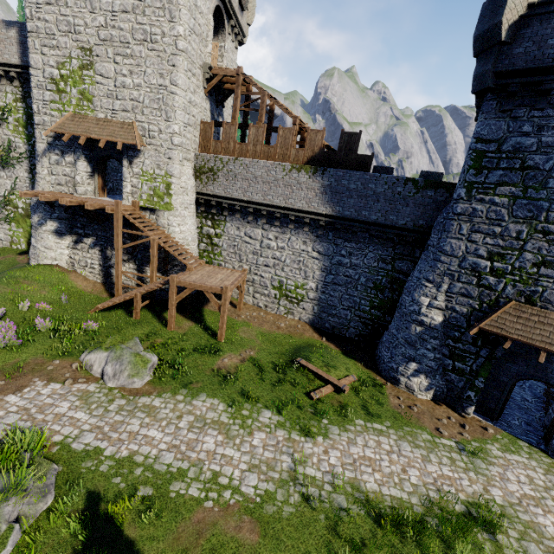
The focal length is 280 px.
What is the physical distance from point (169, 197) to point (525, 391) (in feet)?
79.9

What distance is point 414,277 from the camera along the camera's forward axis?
14125 millimetres

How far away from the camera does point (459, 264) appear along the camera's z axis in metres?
12.7

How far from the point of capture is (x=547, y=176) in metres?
10.6

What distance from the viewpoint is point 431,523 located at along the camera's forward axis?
802 centimetres

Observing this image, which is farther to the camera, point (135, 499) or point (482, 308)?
point (482, 308)

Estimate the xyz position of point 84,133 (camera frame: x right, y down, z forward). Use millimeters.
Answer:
(-11636, -8655, 16734)

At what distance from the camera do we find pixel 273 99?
17.8 m

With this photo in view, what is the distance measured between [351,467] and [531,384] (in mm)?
14825

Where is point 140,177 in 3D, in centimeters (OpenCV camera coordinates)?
(-873, -635, 1773)

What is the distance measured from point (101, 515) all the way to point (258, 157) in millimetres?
18135

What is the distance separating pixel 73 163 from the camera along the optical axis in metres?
18.1

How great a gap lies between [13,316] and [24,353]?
3.50 meters

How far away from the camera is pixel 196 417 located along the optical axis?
10562 millimetres

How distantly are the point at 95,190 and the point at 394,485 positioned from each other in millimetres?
23006

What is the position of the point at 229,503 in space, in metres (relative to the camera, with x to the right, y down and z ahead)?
(-1.34, 6.44, 7.88)

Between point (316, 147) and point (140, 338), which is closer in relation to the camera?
point (140, 338)

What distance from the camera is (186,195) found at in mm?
18266

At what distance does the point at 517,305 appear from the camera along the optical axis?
37.9ft

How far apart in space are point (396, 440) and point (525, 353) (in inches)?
272

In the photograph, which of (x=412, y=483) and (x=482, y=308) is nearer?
(x=412, y=483)

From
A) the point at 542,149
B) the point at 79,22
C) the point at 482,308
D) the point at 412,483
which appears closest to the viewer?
the point at 412,483

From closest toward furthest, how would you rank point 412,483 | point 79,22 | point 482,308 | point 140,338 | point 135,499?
point 135,499
point 412,483
point 482,308
point 140,338
point 79,22
